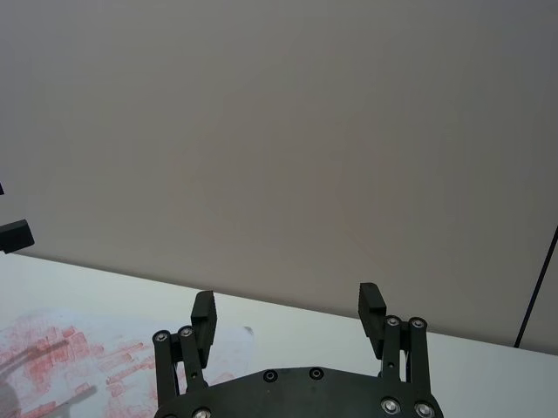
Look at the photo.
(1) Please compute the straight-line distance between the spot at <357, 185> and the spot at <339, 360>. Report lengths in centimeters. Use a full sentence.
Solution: The 3D distance between the spot at <357, 185> and the spot at <339, 360> comes to 18.7 centimetres.
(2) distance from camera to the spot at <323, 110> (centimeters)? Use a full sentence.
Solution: The estimated depth of the spot at <323, 110> from the camera is 34.3 centimetres.
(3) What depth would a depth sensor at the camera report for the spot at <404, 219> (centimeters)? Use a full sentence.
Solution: The spot at <404, 219> is at a depth of 36.2 centimetres.
